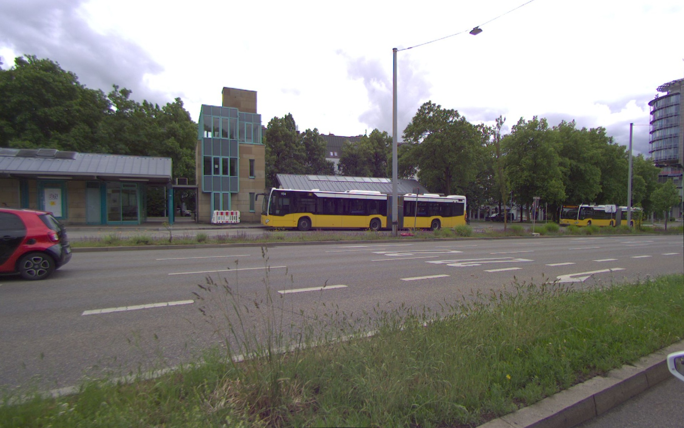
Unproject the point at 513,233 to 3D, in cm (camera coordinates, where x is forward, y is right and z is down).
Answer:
(2526, 1218, 120)

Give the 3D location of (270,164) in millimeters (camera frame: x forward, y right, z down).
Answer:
(56155, -11773, -8059)

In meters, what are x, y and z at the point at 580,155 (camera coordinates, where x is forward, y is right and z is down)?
(53.51, 36.06, -8.92)

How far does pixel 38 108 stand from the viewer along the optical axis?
34991 millimetres

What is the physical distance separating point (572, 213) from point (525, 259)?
43.0 m

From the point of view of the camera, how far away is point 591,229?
31266mm

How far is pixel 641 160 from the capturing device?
7536 centimetres

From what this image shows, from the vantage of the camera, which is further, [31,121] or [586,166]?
[586,166]

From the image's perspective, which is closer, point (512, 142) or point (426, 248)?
point (426, 248)

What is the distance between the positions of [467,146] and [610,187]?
33.6 metres

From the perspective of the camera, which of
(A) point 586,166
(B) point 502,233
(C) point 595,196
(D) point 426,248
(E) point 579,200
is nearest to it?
(D) point 426,248

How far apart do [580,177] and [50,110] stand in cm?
6780

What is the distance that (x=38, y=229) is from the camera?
7700 mm

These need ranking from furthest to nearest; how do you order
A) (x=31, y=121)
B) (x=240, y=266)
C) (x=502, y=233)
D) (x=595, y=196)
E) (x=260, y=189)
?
(x=595, y=196)
(x=31, y=121)
(x=260, y=189)
(x=502, y=233)
(x=240, y=266)

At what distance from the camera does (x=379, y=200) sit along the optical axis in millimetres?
28690

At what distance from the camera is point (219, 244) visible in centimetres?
1502

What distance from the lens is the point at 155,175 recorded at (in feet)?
75.6

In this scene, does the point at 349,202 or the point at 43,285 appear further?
the point at 349,202

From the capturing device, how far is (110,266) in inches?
359

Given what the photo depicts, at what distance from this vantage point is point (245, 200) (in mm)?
28780

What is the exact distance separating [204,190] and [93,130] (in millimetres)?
26697

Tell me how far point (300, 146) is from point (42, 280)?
49.6 m

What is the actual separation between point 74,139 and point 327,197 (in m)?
28.4
